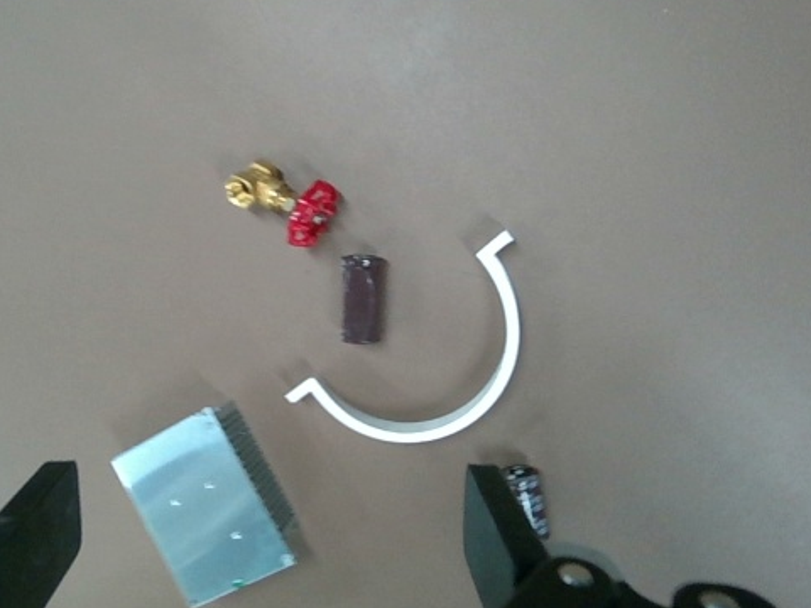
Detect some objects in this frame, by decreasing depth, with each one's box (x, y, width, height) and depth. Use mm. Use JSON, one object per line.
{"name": "silver metal heat sink", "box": [112, 404, 184, 204], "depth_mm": 487}
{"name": "dark cylindrical capacitor", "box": [341, 253, 46, 92], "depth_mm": 461}
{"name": "white curved plastic part", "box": [286, 230, 234, 214], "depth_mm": 451}
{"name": "brass valve with red knob", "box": [225, 159, 116, 89], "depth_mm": 448}

